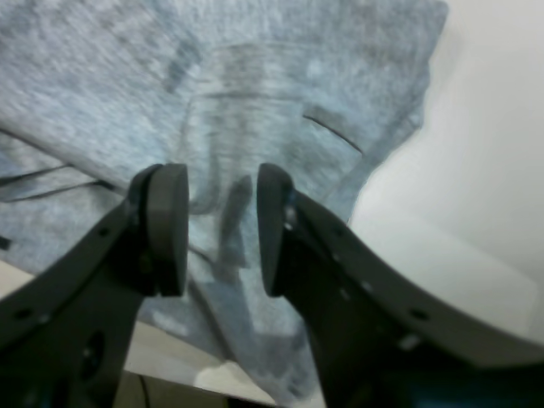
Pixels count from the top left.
1. Depth to the spot at column 22, row 30, please. A rough figure will do. Answer in a sentence.
Along the camera's viewing axis, the spot at column 22, row 30 is 13 centimeters out.
2. Estimate the distance between the camera and the spot at column 119, row 161. A rough figure will do. Answer in a sentence.
The z-distance from the camera to the spot at column 119, row 161 is 15 centimeters.
3. Need to know how much deeper the spot at column 492, row 57 is than the spot at column 320, row 151. A rough figure will do. Answer in a sentence.
The offset in depth of the spot at column 492, row 57 relative to the spot at column 320, row 151 is 3 centimeters.
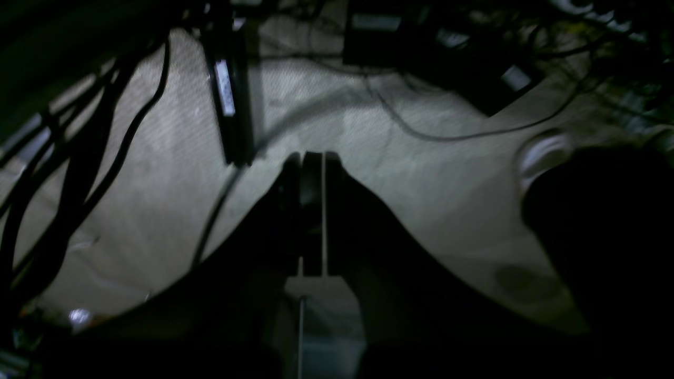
4. Depth to the spot at column 444, row 129, please. A rough figure will do. Answer in a sentence.
Along the camera's viewing axis, the spot at column 444, row 129 is 56 centimeters out.
5. Estimate the distance between the camera and the spot at column 478, row 133. A rough figure will do. Answer in a sentence.
The z-distance from the camera to the spot at column 478, row 133 is 56 centimeters.
